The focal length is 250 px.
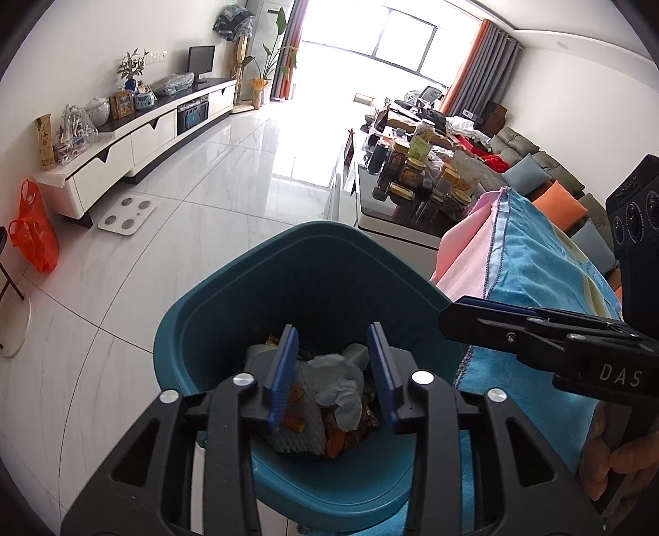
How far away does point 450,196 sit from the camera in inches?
32.39

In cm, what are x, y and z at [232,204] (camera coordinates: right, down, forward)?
(-51.8, -31.0, 119.8)

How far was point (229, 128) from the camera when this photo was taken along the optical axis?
1904 millimetres

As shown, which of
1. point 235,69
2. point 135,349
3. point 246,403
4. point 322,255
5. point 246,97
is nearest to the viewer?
point 246,403

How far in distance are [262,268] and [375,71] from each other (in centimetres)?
477.4

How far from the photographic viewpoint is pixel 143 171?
1151 mm

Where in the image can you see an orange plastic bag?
(35,227)

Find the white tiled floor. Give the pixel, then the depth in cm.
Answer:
(185, 231), 99.2 cm

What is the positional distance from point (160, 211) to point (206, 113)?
116.6cm

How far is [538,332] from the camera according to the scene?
76mm

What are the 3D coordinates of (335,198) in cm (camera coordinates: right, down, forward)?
(1.0, -37.9, 141.4)

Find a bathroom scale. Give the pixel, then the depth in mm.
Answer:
[127,210], 965 mm

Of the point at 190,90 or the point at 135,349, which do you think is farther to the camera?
the point at 190,90

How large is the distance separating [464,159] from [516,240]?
2.885 feet

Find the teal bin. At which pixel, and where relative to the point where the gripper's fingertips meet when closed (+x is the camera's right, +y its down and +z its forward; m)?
[317, 264], offset (-0.012, -0.035, 0.064)

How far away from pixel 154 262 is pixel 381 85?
449.6 cm

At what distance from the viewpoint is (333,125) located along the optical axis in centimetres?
253.6

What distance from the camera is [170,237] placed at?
94.5cm

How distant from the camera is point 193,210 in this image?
1.093 meters

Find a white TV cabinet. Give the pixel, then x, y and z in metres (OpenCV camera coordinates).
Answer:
[136,140], at (-1.129, -0.712, 0.987)

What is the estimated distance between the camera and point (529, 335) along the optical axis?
0.235 ft

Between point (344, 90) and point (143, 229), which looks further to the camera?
point (344, 90)
